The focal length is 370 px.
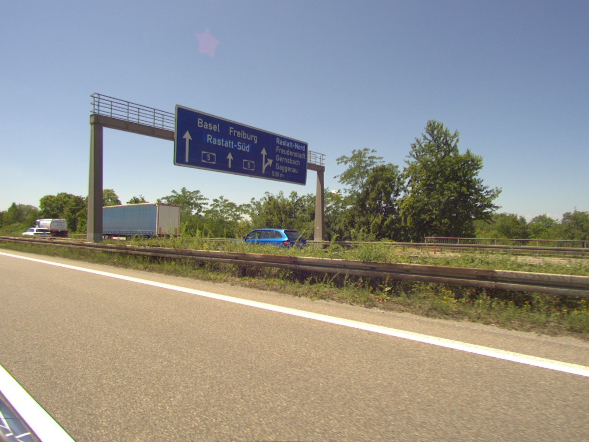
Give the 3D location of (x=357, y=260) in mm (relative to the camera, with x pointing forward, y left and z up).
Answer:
(7592, -1290, -780)

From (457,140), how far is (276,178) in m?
14.8

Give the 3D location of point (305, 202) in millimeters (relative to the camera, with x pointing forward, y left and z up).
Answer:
(35251, -1080, 1764)

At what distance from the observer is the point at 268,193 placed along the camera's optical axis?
1707 inches

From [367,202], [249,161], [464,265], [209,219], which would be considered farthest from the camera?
[209,219]

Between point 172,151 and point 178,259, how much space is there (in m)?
11.6

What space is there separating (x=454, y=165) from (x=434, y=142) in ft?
9.13

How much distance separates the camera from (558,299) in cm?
570

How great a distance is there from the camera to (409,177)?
32189 mm

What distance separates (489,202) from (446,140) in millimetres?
5506

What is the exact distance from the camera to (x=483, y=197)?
2696 cm

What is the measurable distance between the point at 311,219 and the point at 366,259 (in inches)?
1253

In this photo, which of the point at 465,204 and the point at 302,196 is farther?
the point at 302,196

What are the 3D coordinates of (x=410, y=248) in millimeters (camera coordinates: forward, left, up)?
(28869, -9031, -2059)

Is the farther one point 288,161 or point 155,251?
point 288,161

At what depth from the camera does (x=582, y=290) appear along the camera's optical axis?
536cm

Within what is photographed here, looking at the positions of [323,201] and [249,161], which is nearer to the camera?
[249,161]

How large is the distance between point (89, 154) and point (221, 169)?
796 cm

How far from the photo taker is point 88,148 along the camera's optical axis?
18343 mm

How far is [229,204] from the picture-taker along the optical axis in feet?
154

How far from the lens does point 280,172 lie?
28.5 m

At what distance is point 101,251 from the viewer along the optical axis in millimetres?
15329

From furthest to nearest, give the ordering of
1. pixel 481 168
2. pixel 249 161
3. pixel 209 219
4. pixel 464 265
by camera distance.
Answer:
1. pixel 209 219
2. pixel 481 168
3. pixel 249 161
4. pixel 464 265
